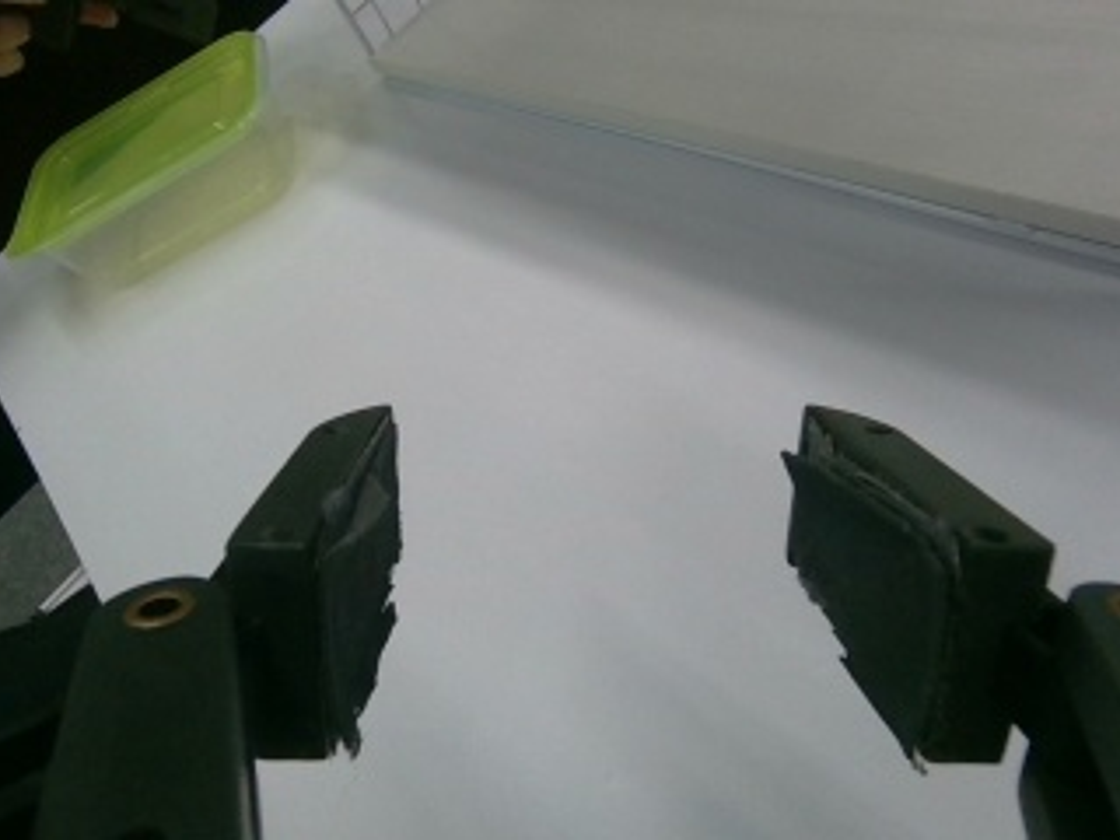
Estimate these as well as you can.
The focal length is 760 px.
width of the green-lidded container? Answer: Maybe 144 mm.
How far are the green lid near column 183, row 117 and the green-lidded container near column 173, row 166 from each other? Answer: It comes to 70 mm.
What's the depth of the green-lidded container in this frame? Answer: Estimated at 359 mm.
